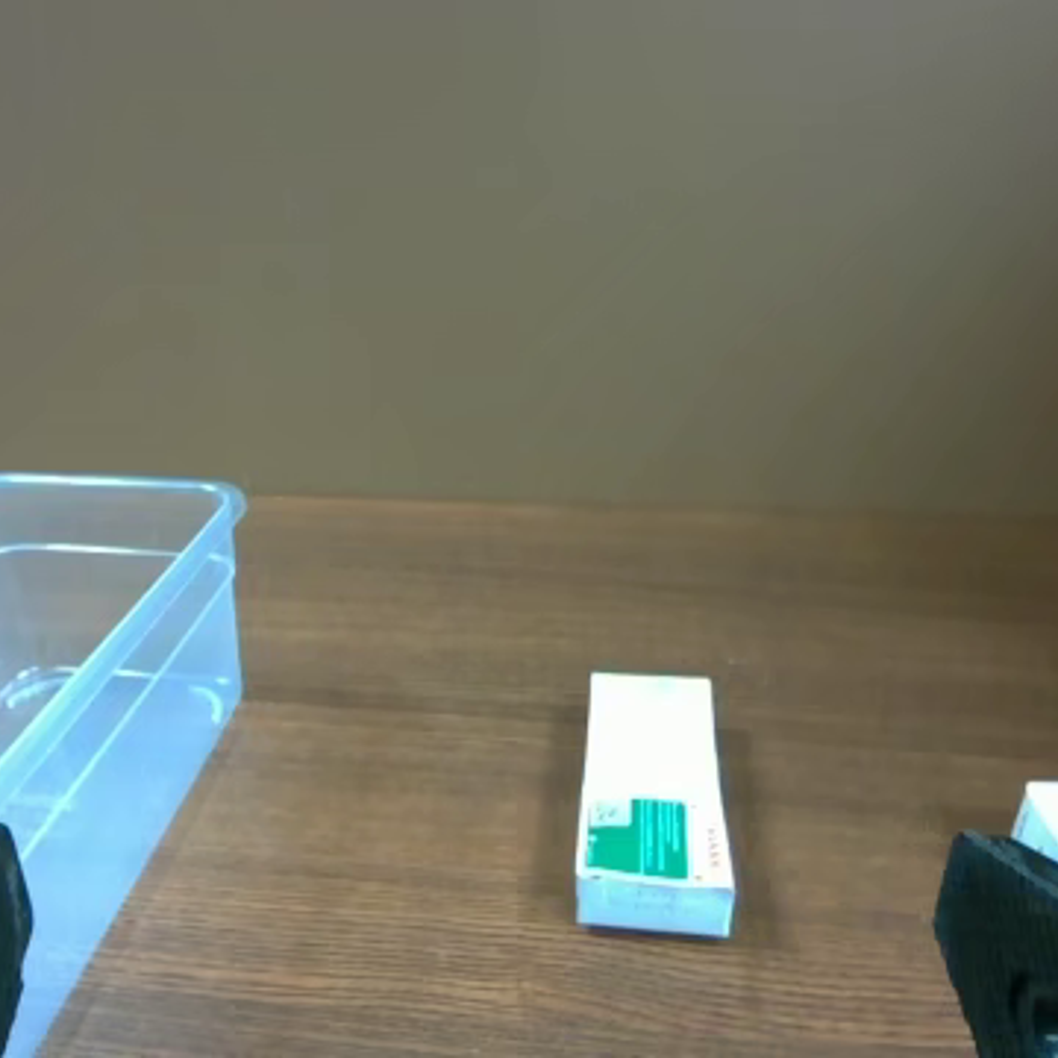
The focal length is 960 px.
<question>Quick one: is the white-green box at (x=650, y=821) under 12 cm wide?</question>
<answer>yes</answer>
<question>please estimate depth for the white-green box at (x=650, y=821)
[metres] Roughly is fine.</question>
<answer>Maybe 0.33 m.</answer>
